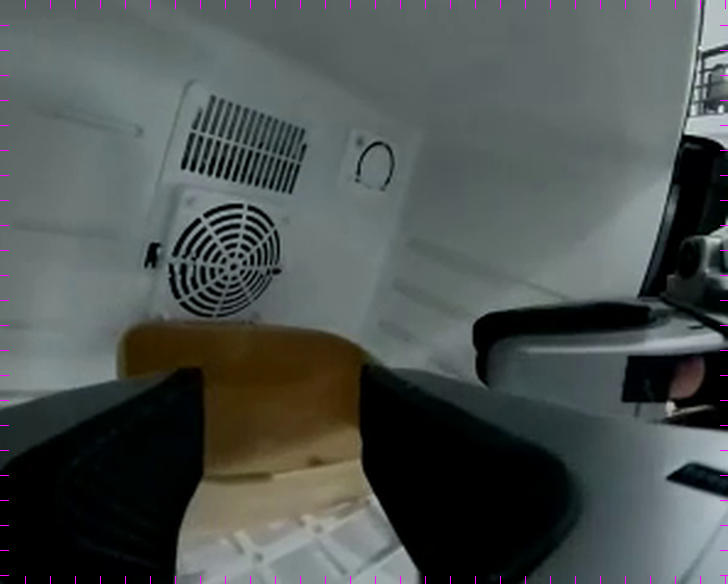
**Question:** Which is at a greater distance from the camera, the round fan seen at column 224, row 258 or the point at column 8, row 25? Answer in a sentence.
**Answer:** Out of the round fan seen at column 224, row 258 and the point at column 8, row 25, the one further from the camera is the round fan seen at column 224, row 258.

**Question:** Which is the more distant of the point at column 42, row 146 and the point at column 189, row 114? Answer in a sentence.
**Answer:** Between the point at column 42, row 146 and the point at column 189, row 114, the more distant from the lens is the point at column 189, row 114.

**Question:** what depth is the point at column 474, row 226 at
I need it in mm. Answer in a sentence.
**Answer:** The camera is separated from the point at column 474, row 226 by 308 millimetres.

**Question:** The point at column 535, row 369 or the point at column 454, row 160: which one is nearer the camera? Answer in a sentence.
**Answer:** Depth-wise, of the point at column 535, row 369 and the point at column 454, row 160, the nearer is the point at column 535, row 369.

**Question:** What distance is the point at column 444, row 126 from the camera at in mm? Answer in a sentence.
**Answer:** The camera's distance to the point at column 444, row 126 comes out to 289 millimetres.

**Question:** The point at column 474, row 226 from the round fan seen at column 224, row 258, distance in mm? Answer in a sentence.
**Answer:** distance from the point at column 474, row 226 to the round fan seen at column 224, row 258 is roughly 203 millimetres

